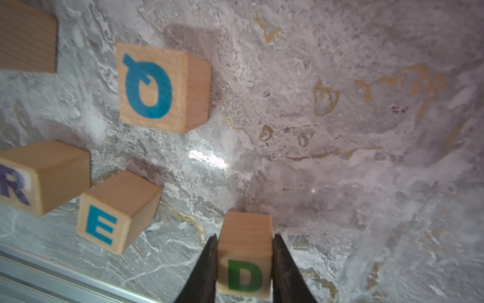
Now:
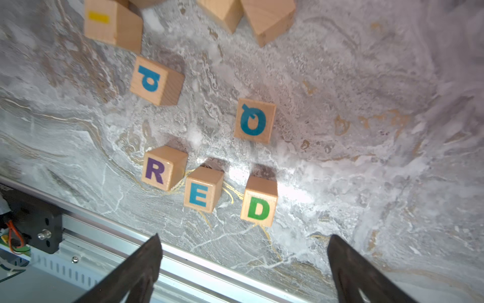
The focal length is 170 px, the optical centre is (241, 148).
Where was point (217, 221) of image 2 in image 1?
[149, 249]
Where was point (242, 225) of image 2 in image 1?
[184, 254]
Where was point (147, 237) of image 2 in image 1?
[61, 268]
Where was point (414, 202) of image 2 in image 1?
[442, 223]
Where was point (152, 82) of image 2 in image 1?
out of view
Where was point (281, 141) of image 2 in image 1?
[228, 129]
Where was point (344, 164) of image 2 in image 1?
[331, 164]
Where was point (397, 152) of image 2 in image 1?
[420, 143]
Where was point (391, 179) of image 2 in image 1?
[407, 188]
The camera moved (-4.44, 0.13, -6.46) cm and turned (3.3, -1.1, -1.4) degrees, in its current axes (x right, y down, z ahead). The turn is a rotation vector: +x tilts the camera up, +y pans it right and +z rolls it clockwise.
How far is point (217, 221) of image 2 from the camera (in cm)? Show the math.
In image 1: (149, 249)
Lens distortion: small, but non-square pixels can throw off triangulation
Estimated depth ~ 19.6 cm
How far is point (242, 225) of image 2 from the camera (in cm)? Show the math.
In image 1: (184, 254)
Lens distortion: small, but non-square pixels can throw off triangulation
Estimated depth ~ 19.2 cm
